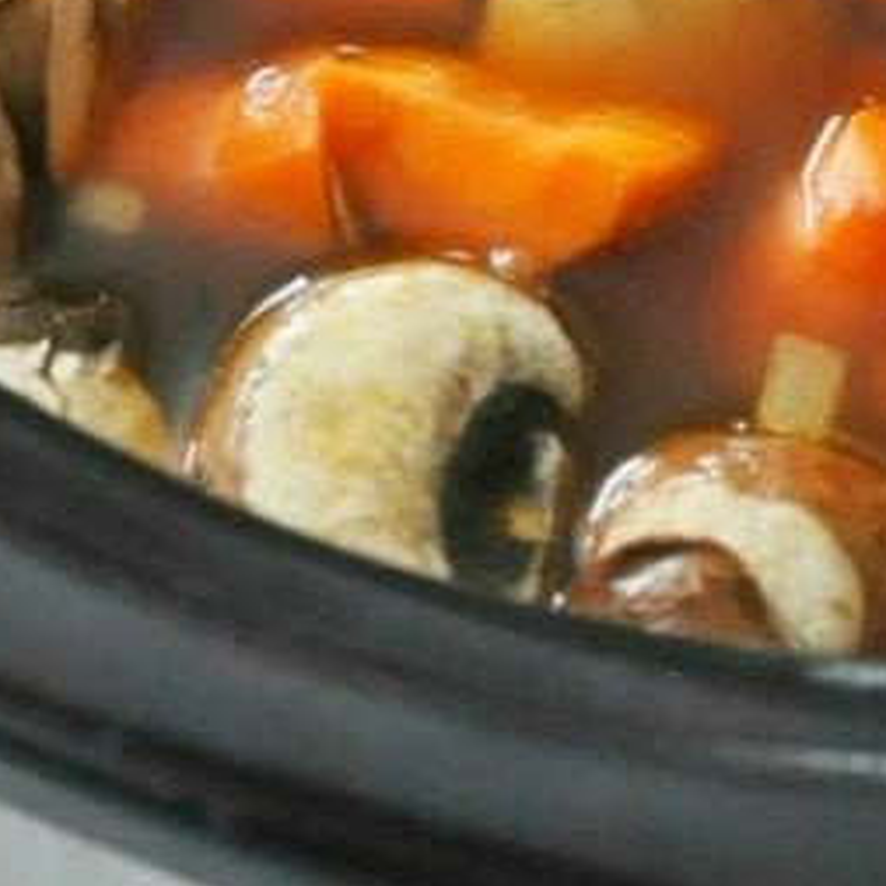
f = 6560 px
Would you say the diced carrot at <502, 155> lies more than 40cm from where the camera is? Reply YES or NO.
YES.
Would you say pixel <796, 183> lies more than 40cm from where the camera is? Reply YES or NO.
YES.
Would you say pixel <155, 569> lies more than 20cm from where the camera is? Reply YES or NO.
YES.
